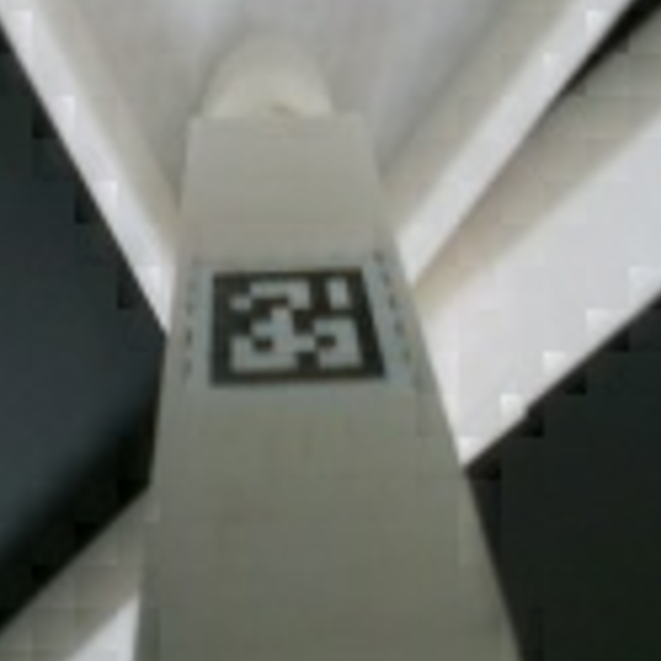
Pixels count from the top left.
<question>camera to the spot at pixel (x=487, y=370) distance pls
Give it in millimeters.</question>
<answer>~183mm</answer>
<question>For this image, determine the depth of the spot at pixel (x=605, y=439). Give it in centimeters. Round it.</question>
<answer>~22cm</answer>
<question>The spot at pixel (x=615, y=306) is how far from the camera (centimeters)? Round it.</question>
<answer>~18cm</answer>
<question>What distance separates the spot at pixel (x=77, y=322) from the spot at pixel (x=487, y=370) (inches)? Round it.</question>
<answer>~4in</answer>
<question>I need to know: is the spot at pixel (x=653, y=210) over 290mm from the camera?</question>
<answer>no</answer>
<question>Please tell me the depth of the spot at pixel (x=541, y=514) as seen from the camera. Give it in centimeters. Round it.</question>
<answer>~22cm</answer>
